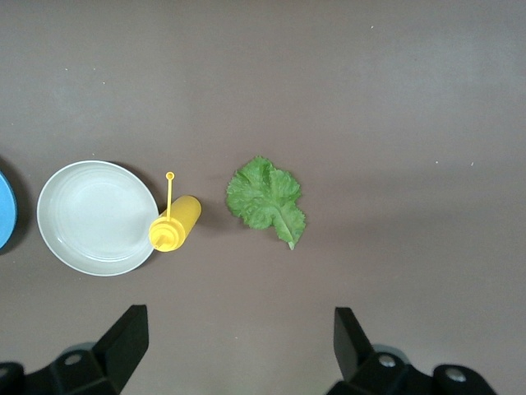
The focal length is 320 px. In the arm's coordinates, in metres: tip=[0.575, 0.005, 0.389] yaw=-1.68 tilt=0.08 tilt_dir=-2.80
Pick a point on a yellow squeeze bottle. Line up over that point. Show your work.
Yellow squeeze bottle: pixel (170, 230)
Spot straight below the gripper: (248, 192)
Gap right in the picture ≈ -0.098 m
Gap up in the picture ≈ -0.024 m
Picture right, in the arm's axes = (cos(yaw), sin(yaw)) = (cos(-1.68), sin(-1.68)) = (-0.109, -0.994)
Picture up, in the arm's axes = (-sin(yaw), cos(yaw)) = (0.994, -0.109)
Move = gap right × picture right + gap up × picture up = -0.098 × (-0.109, -0.994) + (-0.024) × (0.994, -0.109) = (-0.013, 0.100) m
Goal = tip + move = (0.575, 0.005) + (-0.013, 0.100) = (0.562, 0.105) m
Distance to move = √((-0.013)² + 0.100²) = 0.101 m
Lined up before the move (within 0.02 m)? 0.101 ≥ 0.02, so no
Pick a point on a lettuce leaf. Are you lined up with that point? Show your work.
Lettuce leaf: pixel (264, 192)
Spot straight below the gripper: (248, 192)
Gap right in the picture ≈ 0.026 m
Gap up in the picture ≈ -0.001 m
Picture right, in the arm's axes = (cos(yaw), sin(yaw)) = (cos(-1.68), sin(-1.68)) = (-0.109, -0.994)
Picture up, in the arm's axes = (-sin(yaw), cos(yaw)) = (0.994, -0.109)
Move = gap right × picture right + gap up × picture up = 0.026 × (-0.109, -0.994) + (-0.001) × (0.994, -0.109) = (-0.004, -0.026) m
Goal = tip + move = (0.575, 0.005) + (-0.004, -0.026) = (0.571, -0.021) m
Distance to move = √((-0.004)² + (-0.026)²) = 0.026 m
Lined up (within 0.02 m)? 0.026 ≥ 0.02, so no
